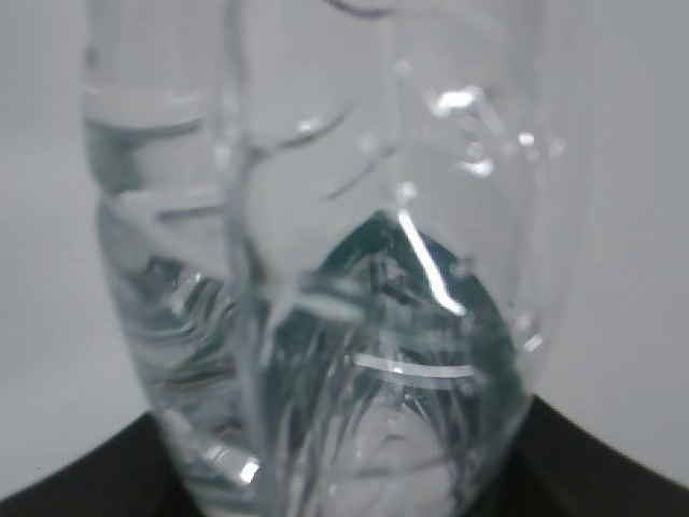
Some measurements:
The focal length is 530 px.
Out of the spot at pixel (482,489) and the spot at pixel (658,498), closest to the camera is the spot at pixel (658,498).
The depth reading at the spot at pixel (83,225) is 27 centimeters.
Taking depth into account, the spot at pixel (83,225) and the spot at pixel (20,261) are 4 centimeters apart.
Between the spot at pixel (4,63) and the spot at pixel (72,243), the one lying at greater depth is the spot at pixel (72,243).
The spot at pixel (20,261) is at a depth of 24 centimeters.
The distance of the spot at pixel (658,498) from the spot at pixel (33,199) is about 26 centimeters.
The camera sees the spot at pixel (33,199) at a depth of 24 centimeters.
